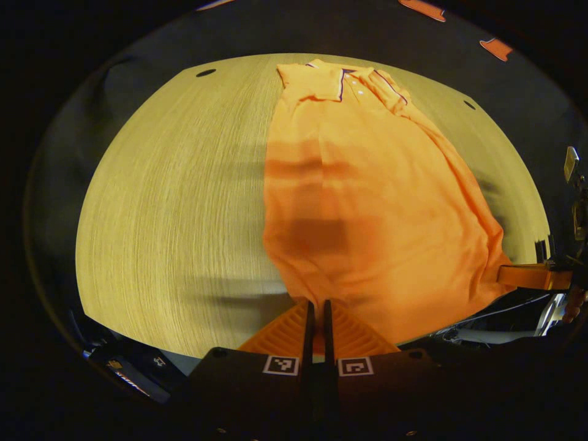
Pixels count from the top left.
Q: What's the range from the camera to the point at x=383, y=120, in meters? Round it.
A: 0.25 m
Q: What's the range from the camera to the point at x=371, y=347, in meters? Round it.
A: 0.07 m
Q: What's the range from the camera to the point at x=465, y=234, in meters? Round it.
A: 0.18 m
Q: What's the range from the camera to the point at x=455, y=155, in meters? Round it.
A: 0.22 m
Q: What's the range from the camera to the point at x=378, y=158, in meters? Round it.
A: 0.22 m
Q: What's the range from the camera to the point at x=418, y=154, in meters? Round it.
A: 0.23 m
